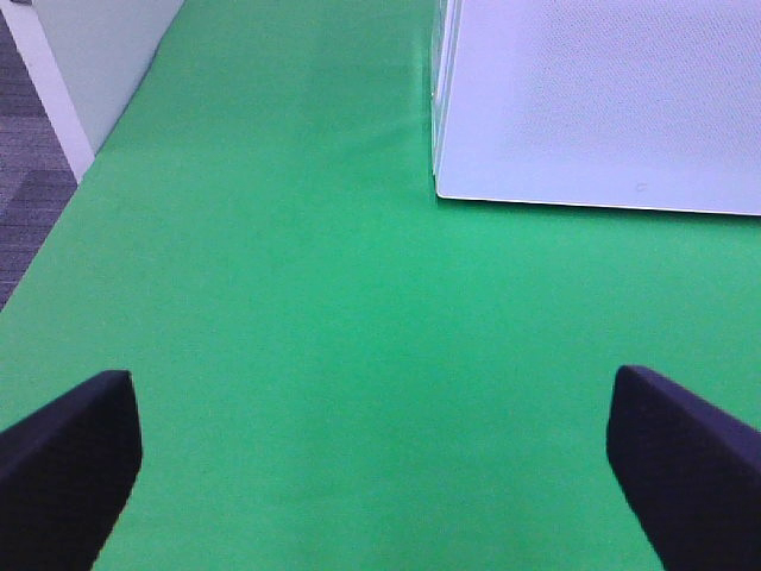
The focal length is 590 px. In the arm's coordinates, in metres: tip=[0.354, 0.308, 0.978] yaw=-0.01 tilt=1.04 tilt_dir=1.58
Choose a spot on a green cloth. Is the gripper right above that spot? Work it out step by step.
Green cloth: at (373, 363)
Going straight down, the gripper lands: below the image
Gap right in the image ≈ -0.004 m
Gap up in the image ≈ 0.155 m
Image right, in the arm's axes = (cos(yaw), sin(yaw)) = (cos(-0.01), sin(-0.01)) = (1.000, -0.010)
Image up, in the arm's axes = (-sin(yaw), cos(yaw)) = (0.010, 1.000)
Move = gap right × image right + gap up × image up = -0.004 × (1.000, -0.010) + 0.155 × (0.010, 1.000) = (-0.002, 0.155) m
Target = tip + move = (0.354, 0.308) + (-0.002, 0.155) = (0.352, 0.463) m
Distance to move = √((-0.002)² + 0.155²) = 0.155 m
Lined up (within 0.02 m)? 0.155 ≥ 0.02, so no
